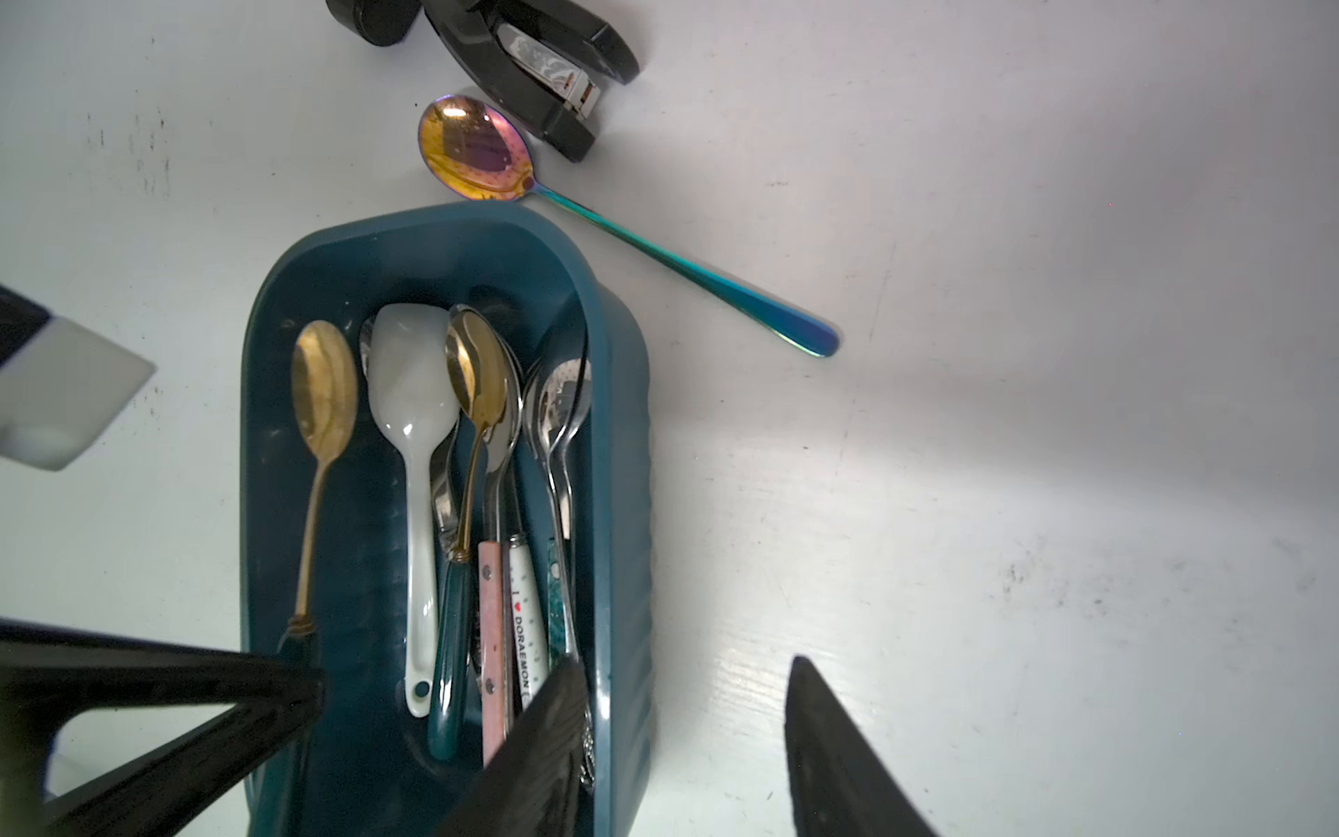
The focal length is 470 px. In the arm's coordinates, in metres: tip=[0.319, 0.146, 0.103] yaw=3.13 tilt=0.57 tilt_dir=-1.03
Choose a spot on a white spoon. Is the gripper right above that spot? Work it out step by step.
White spoon: at (411, 396)
Going straight down, the gripper lands at: (747, 557)
Error right in the image ≈ -0.148 m
Error up in the image ≈ 0.059 m
Image right, in the arm's axes = (cos(yaw), sin(yaw)) = (cos(3.13), sin(3.13)) = (-1.000, 0.012)
Image up, in the arm's axes = (-sin(yaw), cos(yaw)) = (-0.012, -1.000)
Move = error right × image right + error up × image up = -0.148 × (-1.000, 0.012) + 0.059 × (-0.012, -1.000) = (0.147, -0.061) m
New position = tip + move = (0.319, 0.146) + (0.147, -0.061) = (0.466, 0.085) m
Distance to move = √(0.147² + (-0.061)²) = 0.159 m
Lined up (within 0.02 m)? 0.159 ≥ 0.02, so no
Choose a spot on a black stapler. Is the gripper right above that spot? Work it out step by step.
Black stapler: at (527, 47)
Going straight down, the gripper lands at: (747, 557)
Error right in the image ≈ -0.087 m
Error up in the image ≈ 0.193 m
Image right, in the arm's axes = (cos(yaw), sin(yaw)) = (cos(3.13), sin(3.13)) = (-1.000, 0.012)
Image up, in the arm's axes = (-sin(yaw), cos(yaw)) = (-0.012, -1.000)
Move = error right × image right + error up × image up = -0.087 × (-1.000, 0.012) + 0.193 × (-0.012, -1.000) = (0.085, -0.194) m
New position = tip + move = (0.319, 0.146) + (0.085, -0.194) = (0.404, -0.048) m
Distance to move = √(0.085² + (-0.194)²) = 0.212 m
Lined up (within 0.02 m)? 0.212 ≥ 0.02, so no
